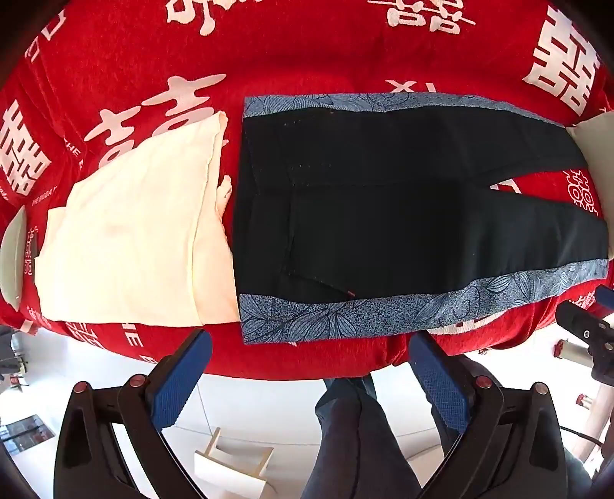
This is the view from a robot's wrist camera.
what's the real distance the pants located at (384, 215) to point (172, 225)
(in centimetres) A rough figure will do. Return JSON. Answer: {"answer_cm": 29}
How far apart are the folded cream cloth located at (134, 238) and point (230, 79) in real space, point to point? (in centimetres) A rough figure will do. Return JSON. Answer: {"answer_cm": 30}
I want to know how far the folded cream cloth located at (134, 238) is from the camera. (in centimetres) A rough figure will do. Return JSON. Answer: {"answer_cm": 31}
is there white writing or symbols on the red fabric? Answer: yes, the red fabric has white characters printed on it.
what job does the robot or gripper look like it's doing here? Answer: it looks like it's folding or sorting pieces of fabric on a covered surface.
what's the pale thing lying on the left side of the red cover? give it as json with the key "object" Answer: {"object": "folded cream cloth"}
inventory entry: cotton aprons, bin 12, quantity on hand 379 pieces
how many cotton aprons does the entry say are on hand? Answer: 379 pieces
